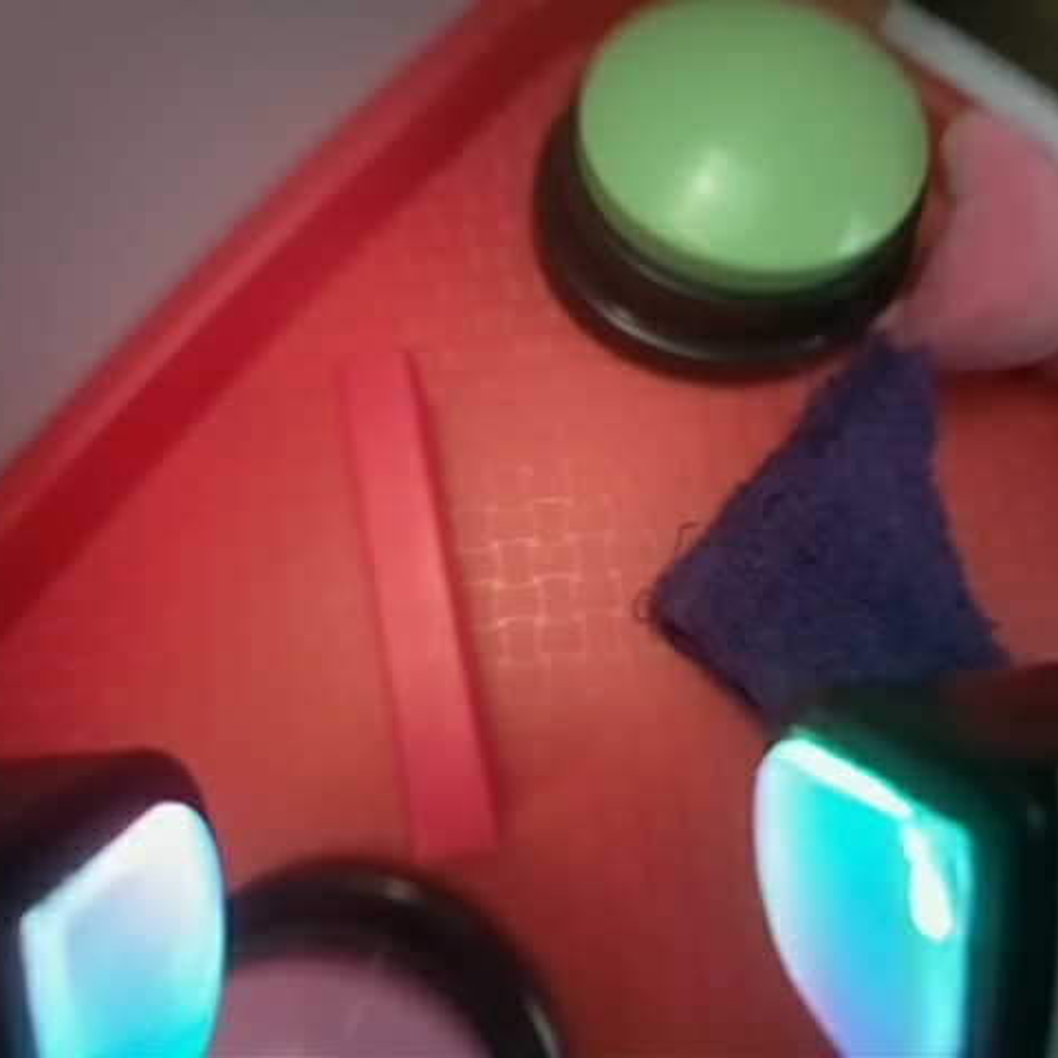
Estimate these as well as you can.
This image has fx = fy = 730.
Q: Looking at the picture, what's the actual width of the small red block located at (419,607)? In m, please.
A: 0.014 m
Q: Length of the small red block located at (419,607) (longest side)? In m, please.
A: 0.091 m
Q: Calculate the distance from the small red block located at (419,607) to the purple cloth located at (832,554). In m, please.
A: 0.080 m
